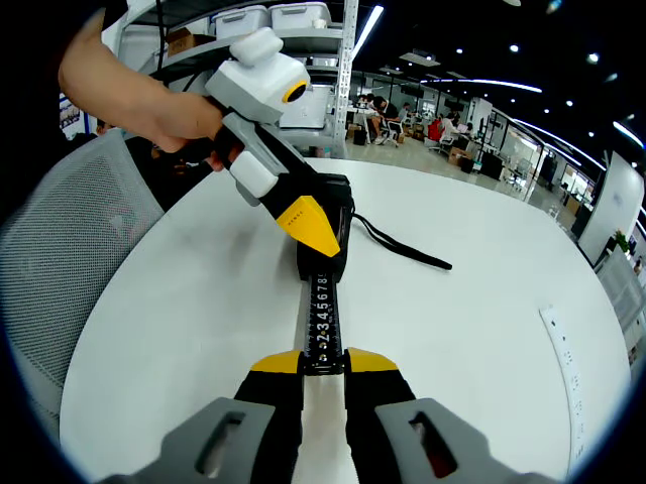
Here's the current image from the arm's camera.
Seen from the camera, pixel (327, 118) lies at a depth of 1027 millimeters.
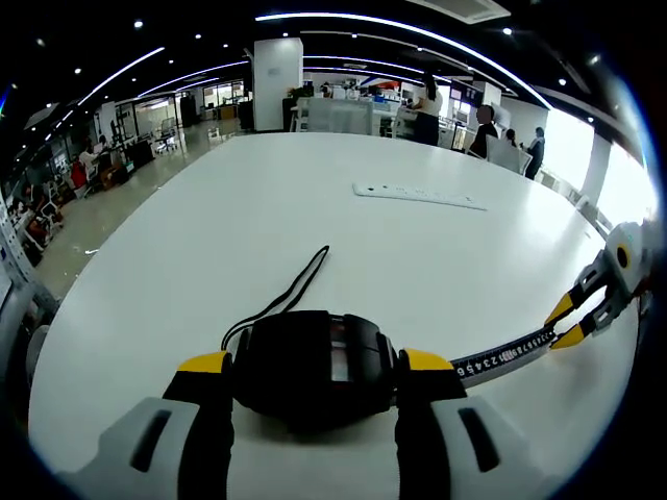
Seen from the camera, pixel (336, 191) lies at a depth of 366 millimeters.
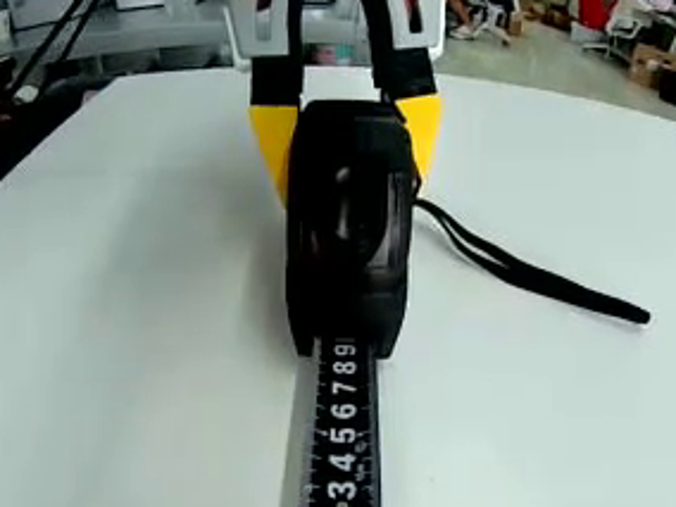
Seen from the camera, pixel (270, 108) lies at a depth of 204 millimeters.
